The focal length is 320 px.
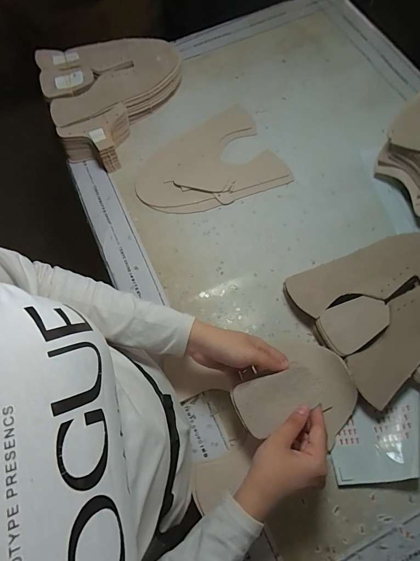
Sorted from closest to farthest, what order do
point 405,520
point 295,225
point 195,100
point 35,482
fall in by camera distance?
1. point 35,482
2. point 405,520
3. point 295,225
4. point 195,100

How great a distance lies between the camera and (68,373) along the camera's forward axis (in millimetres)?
190

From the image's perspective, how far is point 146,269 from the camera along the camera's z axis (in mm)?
528

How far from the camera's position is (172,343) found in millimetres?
370

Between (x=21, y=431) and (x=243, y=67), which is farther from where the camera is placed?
(x=243, y=67)

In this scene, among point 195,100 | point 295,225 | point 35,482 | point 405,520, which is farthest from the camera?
point 195,100

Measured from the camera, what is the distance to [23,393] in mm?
166

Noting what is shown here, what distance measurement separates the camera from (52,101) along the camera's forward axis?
578mm

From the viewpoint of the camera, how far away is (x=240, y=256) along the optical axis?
531mm

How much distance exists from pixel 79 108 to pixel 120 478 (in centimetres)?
60.9

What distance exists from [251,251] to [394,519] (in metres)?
0.41

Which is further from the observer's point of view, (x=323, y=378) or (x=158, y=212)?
(x=158, y=212)

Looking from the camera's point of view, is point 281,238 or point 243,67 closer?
point 281,238

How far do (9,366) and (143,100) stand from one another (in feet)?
1.91

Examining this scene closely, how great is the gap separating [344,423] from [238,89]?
639 millimetres

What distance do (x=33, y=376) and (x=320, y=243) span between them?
1.523 feet

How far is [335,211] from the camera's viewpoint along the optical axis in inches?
21.73

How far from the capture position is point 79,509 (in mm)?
166

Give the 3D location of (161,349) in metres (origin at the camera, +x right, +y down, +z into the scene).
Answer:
(-0.058, 0.082, 0.376)

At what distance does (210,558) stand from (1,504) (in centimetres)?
23.1

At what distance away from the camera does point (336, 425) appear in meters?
0.44

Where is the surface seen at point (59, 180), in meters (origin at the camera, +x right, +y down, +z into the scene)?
(-0.966, -0.642, 2.032)

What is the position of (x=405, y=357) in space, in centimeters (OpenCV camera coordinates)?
(26.6, 10.4, 43.1)
